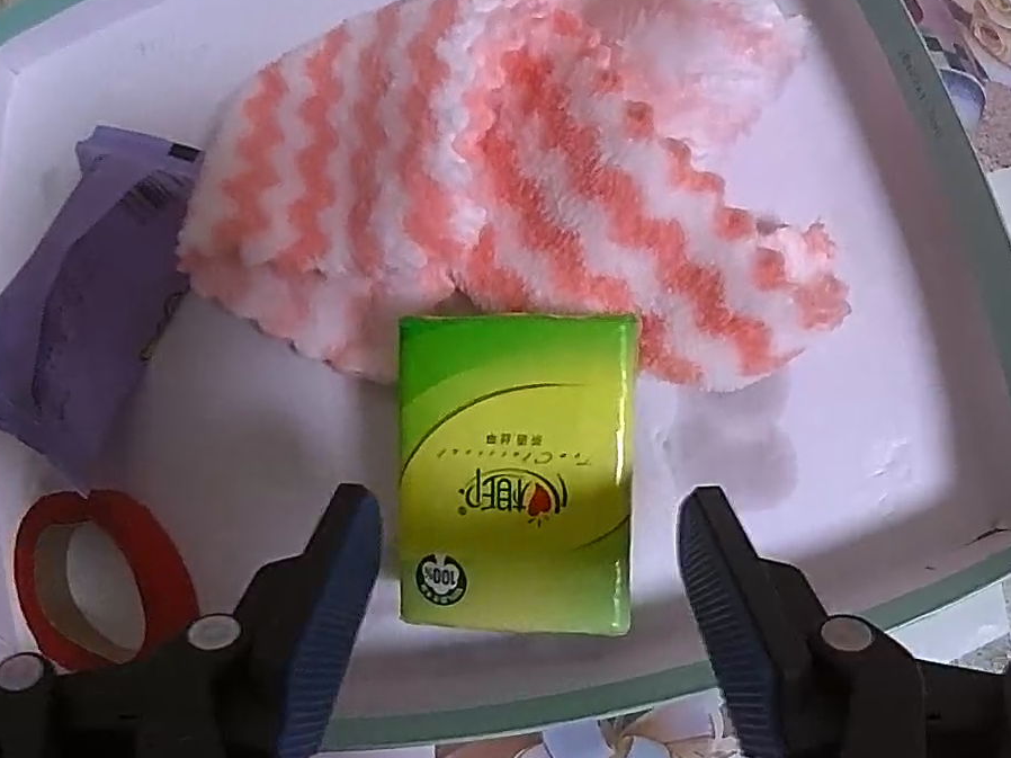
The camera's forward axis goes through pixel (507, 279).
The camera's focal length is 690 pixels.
I need the 3D location of the green tissue pack in the camera's coordinate frame (x right, y down, z forward). What is it in meters?
(0.000, 0.017, 0.131)
